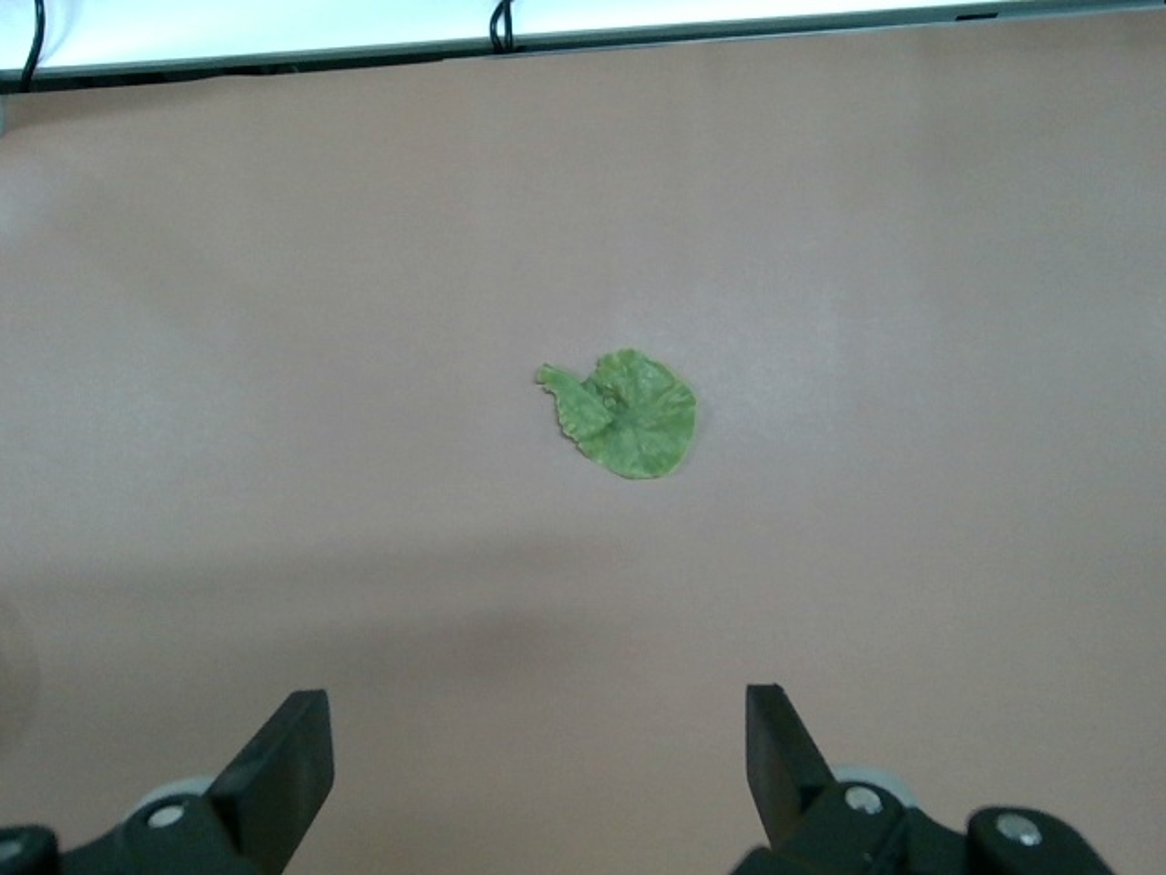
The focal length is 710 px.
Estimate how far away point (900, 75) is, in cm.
62.5
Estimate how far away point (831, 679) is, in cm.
61.3
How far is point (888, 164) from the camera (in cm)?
62.3
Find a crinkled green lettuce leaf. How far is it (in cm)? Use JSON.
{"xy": [629, 414], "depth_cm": 62.3}
